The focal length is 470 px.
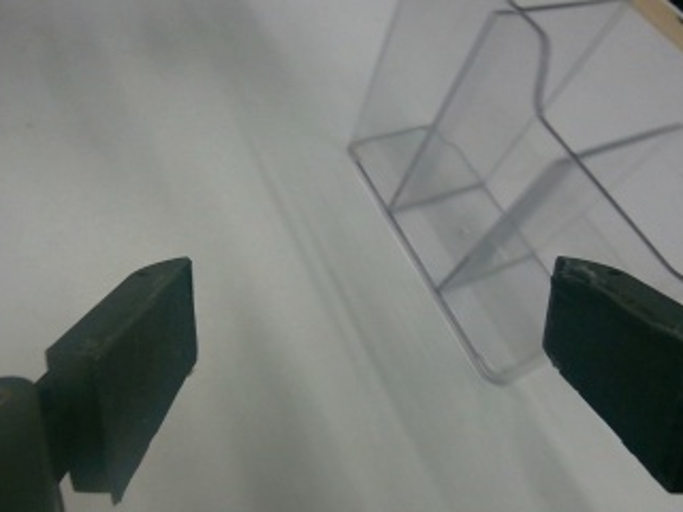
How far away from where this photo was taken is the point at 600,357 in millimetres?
82

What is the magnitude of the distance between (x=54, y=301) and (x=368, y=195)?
130 millimetres

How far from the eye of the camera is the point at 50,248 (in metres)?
0.163

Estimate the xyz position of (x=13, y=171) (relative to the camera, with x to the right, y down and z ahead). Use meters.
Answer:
(-0.127, -0.033, 0.175)

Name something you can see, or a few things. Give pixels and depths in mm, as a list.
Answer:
- box (519, 203): 138 mm

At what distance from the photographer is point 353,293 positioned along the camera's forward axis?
0.182 meters

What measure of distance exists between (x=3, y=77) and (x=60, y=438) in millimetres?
202

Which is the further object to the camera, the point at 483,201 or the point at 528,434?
the point at 483,201

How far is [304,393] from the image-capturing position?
6.23 inches

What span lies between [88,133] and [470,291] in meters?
0.174

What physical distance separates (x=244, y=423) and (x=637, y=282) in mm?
117

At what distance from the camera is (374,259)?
0.632ft

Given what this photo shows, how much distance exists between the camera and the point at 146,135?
0.651 ft

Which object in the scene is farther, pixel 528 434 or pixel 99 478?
pixel 528 434

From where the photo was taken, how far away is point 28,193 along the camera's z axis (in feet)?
0.563

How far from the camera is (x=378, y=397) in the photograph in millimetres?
164

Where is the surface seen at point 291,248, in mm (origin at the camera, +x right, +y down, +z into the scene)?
(-20, -3, 186)

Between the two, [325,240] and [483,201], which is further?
[483,201]
